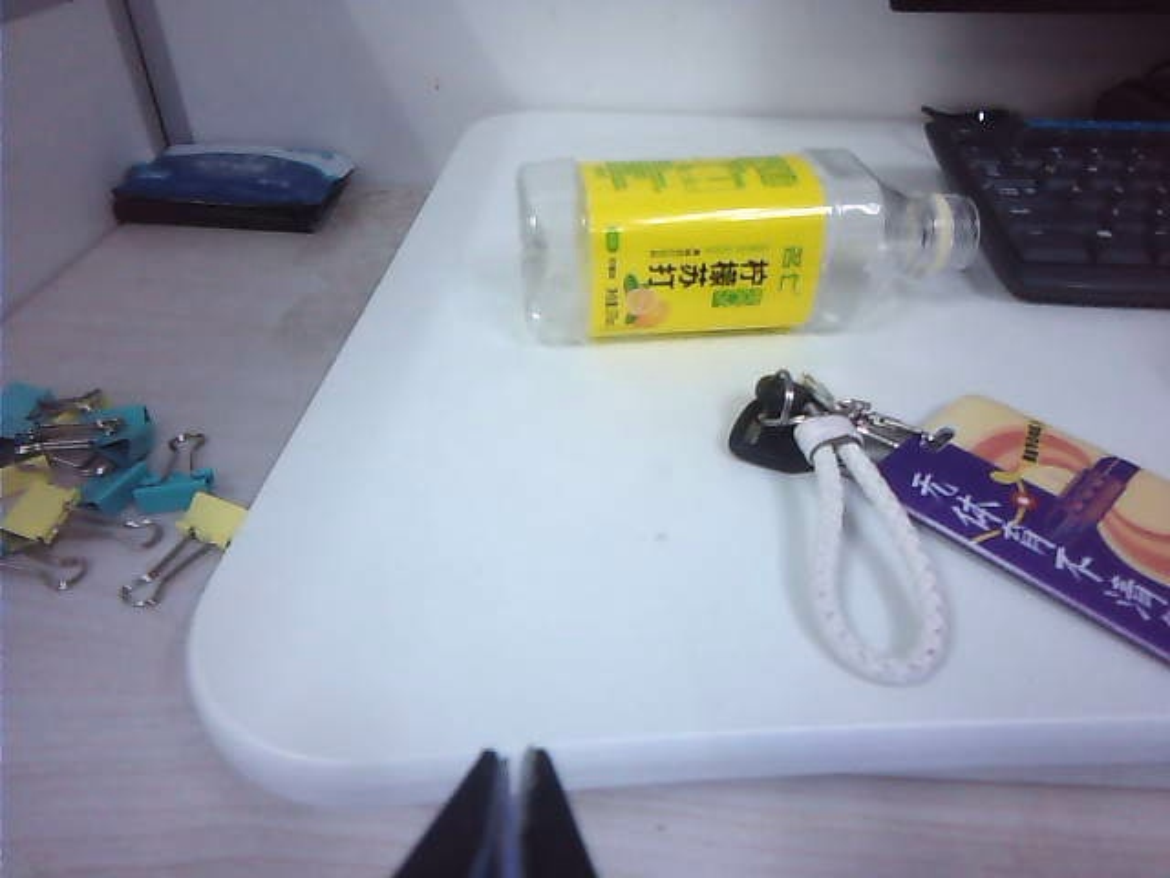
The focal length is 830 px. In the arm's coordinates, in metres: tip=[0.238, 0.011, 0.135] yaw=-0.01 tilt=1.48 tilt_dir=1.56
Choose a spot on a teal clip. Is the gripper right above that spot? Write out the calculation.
Teal clip: at (106, 492)
Going straight down, the gripper lands: below the picture
Error right in the picture ≈ -0.178 m
Error up in the picture ≈ 0.190 m
Picture right, in the arm's axes = (cos(yaw), sin(yaw)) = (cos(-0.01), sin(-0.01)) = (1.000, -0.010)
Picture up, in the arm's axes = (-sin(yaw), cos(yaw)) = (0.010, 1.000)
Move = error right * picture right + error up * picture up = -0.178 * (1.000, -0.010) + 0.190 * (0.010, 1.000) = (-0.176, 0.192) m
Target = tip + move = (0.238, 0.011) + (-0.176, 0.192) = (0.062, 0.203) m
Distance to move = sqrt((-0.176)^2 + 0.192^2) = 0.260 m
Lined up (within 0.02 m)? 0.260 >= 0.02, so no
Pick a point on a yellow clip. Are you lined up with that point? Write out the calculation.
Yellow clip: at (42, 507)
Going straight down, the gripper lands: below the picture
Error right in the picture ≈ -0.199 m
Error up in the picture ≈ 0.182 m
Picture right, in the arm's axes = (cos(yaw), sin(yaw)) = (cos(-0.01), sin(-0.01)) = (1.000, -0.010)
Picture up, in the arm's axes = (-sin(yaw), cos(yaw)) = (0.010, 1.000)
Move = error right * picture right + error up * picture up = -0.199 * (1.000, -0.010) + 0.182 * (0.010, 1.000) = (-0.197, 0.184) m
Target = tip + move = (0.238, 0.011) + (-0.197, 0.184) = (0.041, 0.195) m
Distance to move = sqrt((-0.197)^2 + 0.184^2) = 0.270 m
Lined up (within 0.02 m)? 0.270 >= 0.02, so no
